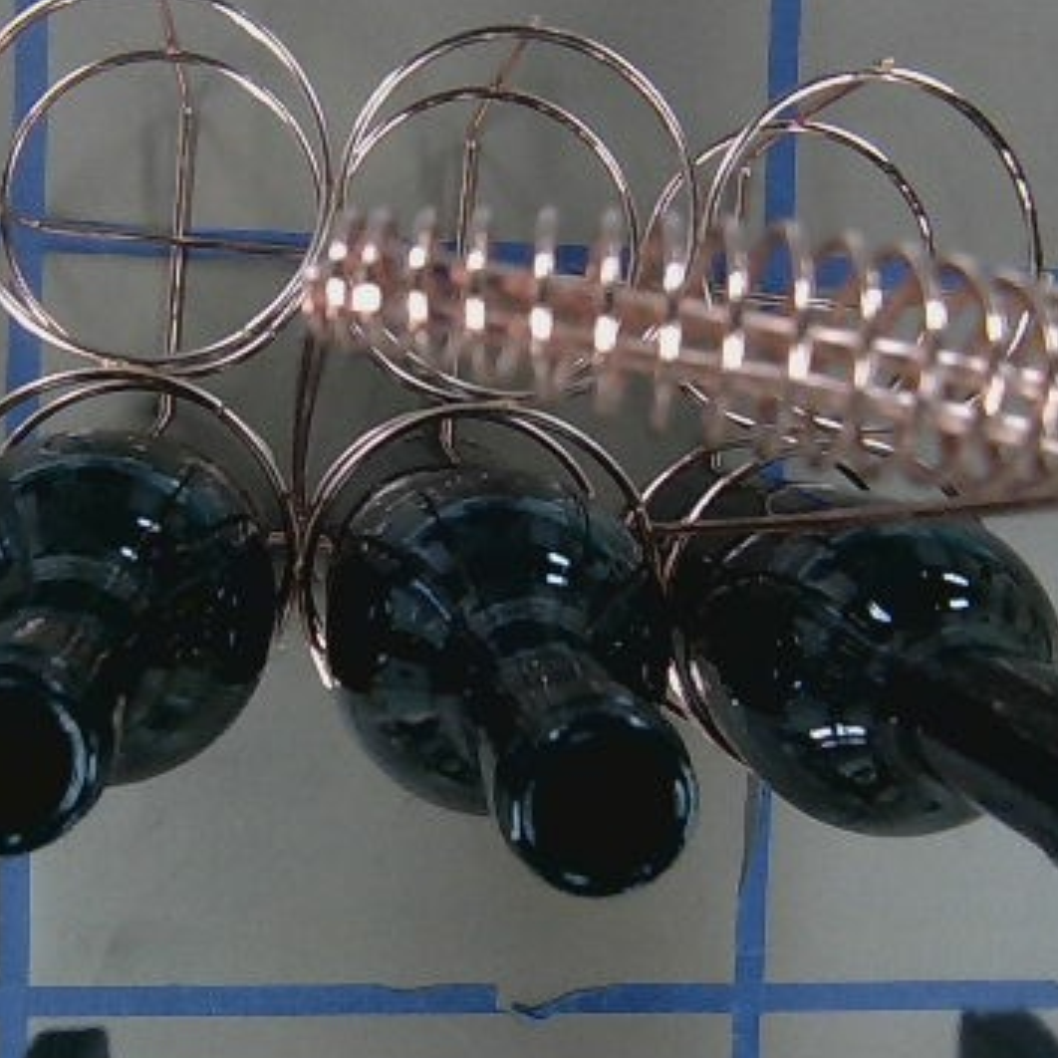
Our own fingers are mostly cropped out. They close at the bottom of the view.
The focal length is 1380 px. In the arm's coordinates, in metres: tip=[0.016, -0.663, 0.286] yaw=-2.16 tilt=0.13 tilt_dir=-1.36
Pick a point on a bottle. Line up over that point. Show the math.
Bottle: at (94, 664)
Where the gripper would land: (383, 721)
Error right in the image ≈ -0.054 m
Error up in the image ≈ 0.042 m
Image right, in the arm's axes = (cos(yaw), sin(yaw)) = (cos(-2.16), sin(-2.16)) = (-0.556, -0.831)
Image up, in the arm's axes = (-sin(yaw), cos(yaw)) = (0.831, -0.556)
Move = error right × image right + error up × image up = -0.054 × (-0.556, -0.831) + 0.042 × (0.831, -0.556) = (0.065, 0.022) m
Target = tip + move = (0.016, -0.663) + (0.065, 0.022) = (0.081, -0.641) m
Length of the move = √(0.065² + 0.022²) = 0.069 m
Lined up already (within 0.02 m)? 0.069 ≥ 0.02, so no
